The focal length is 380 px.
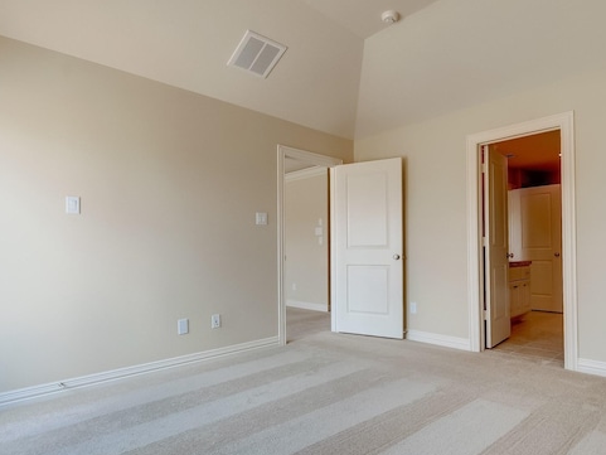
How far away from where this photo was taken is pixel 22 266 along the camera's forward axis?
2619mm

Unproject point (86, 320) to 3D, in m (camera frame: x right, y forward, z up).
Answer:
(-1.58, 2.85, -0.68)

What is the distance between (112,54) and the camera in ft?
9.53

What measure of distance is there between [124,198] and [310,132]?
84.2 inches

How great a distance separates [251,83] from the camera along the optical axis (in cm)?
353

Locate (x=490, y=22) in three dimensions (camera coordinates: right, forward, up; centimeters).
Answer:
(145, 284, 158)

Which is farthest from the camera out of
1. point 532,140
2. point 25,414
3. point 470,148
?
point 532,140

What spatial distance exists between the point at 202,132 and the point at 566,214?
3.21 metres

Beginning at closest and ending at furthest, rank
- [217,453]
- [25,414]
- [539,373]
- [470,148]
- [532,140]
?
[217,453]
[25,414]
[539,373]
[470,148]
[532,140]

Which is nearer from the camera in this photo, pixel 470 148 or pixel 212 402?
pixel 212 402

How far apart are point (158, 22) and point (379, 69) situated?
2009 mm

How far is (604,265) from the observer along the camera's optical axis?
9.25ft

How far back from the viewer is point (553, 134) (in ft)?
14.7

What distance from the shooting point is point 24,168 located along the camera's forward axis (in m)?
2.64

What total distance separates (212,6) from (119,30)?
0.69 meters

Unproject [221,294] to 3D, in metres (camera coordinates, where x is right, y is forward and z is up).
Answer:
(-0.76, 3.56, -0.62)

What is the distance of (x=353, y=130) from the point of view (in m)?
4.63

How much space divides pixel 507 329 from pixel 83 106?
14.7 feet

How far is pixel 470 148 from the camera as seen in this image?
3.65 m

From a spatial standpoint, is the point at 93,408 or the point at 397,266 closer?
the point at 93,408

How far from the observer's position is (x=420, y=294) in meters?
4.06

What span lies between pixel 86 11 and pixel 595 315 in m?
4.32

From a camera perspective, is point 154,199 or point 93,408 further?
point 154,199
